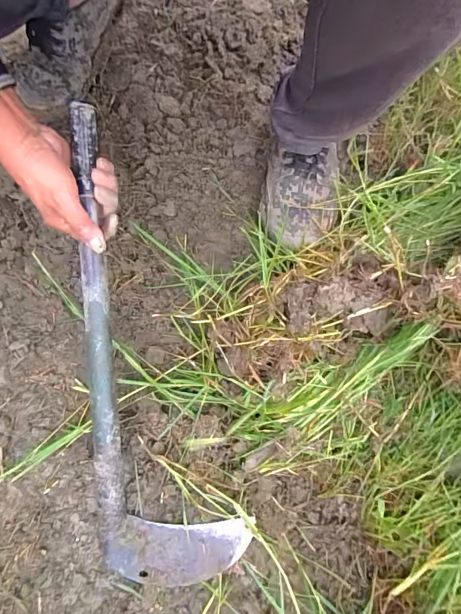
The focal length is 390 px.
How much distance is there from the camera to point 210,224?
0.536 meters

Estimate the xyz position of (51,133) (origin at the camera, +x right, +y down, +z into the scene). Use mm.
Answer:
(-170, -166, 367)

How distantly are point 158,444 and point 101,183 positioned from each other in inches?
11.20

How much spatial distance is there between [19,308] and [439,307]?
44.7 cm

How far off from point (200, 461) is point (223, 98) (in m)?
0.488

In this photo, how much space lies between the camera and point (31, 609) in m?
0.374

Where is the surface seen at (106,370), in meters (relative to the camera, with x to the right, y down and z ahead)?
(-0.126, 0.064, 0.397)

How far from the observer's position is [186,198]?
545 millimetres

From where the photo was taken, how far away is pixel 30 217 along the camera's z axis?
1.689 ft

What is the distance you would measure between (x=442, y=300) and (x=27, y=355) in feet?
1.418

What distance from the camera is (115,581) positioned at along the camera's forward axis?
15.87 inches

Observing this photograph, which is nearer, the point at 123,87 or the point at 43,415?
the point at 43,415

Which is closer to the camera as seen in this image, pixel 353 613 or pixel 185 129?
pixel 353 613

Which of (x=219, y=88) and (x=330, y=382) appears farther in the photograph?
(x=219, y=88)

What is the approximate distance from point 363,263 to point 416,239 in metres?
0.071

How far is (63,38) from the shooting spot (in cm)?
50.7

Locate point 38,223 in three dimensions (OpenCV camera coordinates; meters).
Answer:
(-0.258, -0.114, 0.521)

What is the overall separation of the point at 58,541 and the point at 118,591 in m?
0.081

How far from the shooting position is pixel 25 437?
405mm

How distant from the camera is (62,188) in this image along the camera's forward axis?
0.355m

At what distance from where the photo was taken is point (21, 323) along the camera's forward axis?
0.437m
